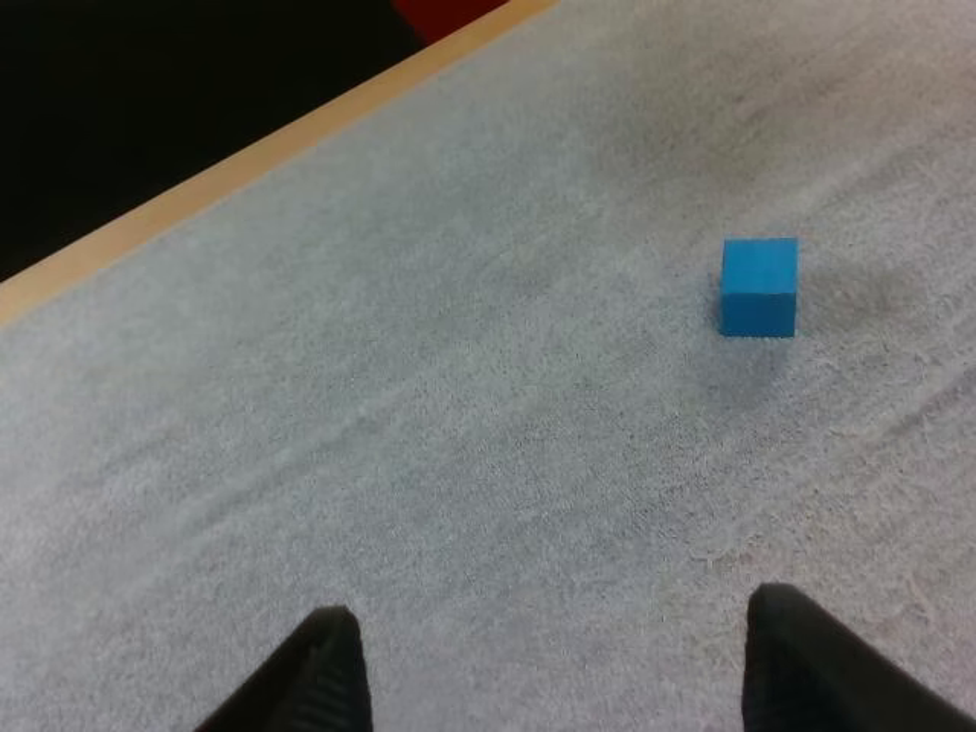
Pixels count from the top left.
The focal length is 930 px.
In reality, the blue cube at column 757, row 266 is 4 centimeters wide.
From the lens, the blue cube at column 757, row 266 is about 51 centimeters away.
